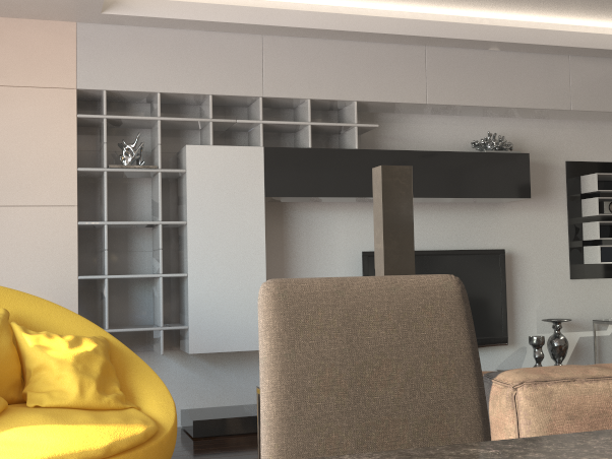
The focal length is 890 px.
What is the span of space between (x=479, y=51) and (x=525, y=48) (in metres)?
0.32

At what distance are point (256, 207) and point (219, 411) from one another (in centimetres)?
131

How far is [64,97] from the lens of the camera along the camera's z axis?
211 inches

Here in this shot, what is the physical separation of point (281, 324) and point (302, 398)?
12 centimetres

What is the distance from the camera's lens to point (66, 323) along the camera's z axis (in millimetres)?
4203

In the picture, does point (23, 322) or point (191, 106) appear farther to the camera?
point (191, 106)

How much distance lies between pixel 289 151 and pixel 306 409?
173 inches

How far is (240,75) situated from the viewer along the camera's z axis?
223 inches

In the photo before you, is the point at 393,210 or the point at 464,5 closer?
the point at 393,210

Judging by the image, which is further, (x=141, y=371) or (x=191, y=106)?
(x=191, y=106)

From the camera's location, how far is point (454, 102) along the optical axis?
20.0 feet

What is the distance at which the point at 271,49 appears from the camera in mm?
5733

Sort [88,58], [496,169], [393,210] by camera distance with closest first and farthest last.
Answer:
1. [393,210]
2. [88,58]
3. [496,169]

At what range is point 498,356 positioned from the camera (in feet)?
21.3

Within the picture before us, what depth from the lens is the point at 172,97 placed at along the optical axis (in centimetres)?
569

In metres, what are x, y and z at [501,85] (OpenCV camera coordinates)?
(1.37, -1.01, 6.20)

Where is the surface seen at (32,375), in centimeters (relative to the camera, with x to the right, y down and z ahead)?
(-113, 60, 375)

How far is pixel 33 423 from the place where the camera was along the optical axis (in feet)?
11.0

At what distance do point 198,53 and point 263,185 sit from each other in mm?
914

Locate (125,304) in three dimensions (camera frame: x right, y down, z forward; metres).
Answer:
(-1.14, 0.47, 5.75)

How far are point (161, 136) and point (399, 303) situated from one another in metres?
4.57

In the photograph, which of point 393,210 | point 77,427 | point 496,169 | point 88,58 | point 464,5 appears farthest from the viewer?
point 496,169

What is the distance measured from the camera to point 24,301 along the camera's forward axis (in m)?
4.18
